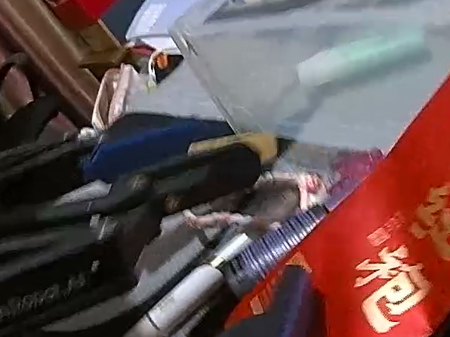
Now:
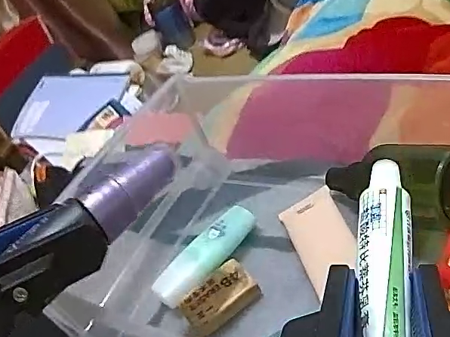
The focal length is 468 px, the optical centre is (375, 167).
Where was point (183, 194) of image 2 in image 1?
[345, 5]
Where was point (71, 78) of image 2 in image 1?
out of view
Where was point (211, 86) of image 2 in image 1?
out of view
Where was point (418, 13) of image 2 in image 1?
out of view
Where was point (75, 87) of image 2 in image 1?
out of view
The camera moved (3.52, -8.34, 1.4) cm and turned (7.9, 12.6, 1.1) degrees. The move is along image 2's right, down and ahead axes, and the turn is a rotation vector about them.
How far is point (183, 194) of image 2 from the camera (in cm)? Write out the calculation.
In image 1: (345, 5)
Lens distortion: too large to triangulate
Estimated depth ≈ 28.8 cm
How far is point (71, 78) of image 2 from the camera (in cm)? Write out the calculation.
In image 1: out of view, so can't triangulate
Estimated depth ≈ 81.2 cm
